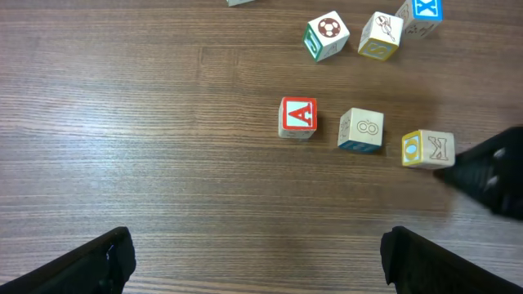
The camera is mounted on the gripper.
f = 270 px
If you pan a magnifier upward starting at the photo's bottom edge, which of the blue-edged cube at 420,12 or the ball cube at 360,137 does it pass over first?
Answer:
The ball cube
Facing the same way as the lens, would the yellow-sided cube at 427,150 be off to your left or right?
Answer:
Right
